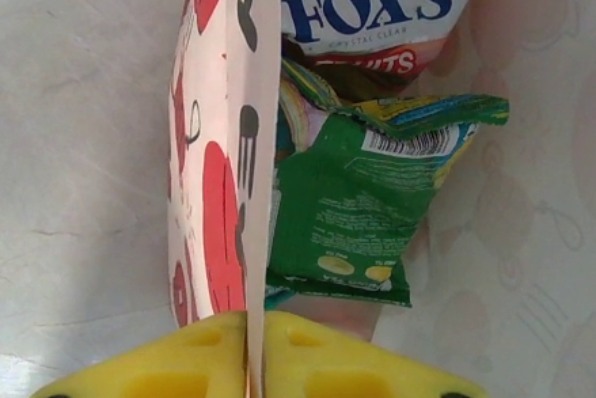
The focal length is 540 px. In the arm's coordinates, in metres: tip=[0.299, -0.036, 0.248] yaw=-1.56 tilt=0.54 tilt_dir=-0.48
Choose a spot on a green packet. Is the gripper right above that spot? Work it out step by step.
Green packet: pixel (367, 204)
Spot straight below the gripper: (146, 206)
Offset right in the picture ≈ 0.084 m
Offset up in the picture ≈ 0.009 m
Picture right, in the arm's axes = (cos(yaw), sin(yaw)) = (cos(-1.56), sin(-1.56)) = (0.011, -1.000)
Picture up, in the arm's axes = (-sin(yaw), cos(yaw)) = (1.000, 0.011)
Move = offset right * picture right + offset up * picture up = 0.084 * (0.011, -1.000) + 0.009 * (1.000, 0.011) = (0.010, -0.084) m
Target = tip + move = (0.299, -0.036) + (0.010, -0.084) = (0.309, -0.120) m
Distance to move = sqrt(0.010^2 + (-0.084)^2) = 0.085 m
Lined up (within 0.02 m)? 0.085 >= 0.02, so no
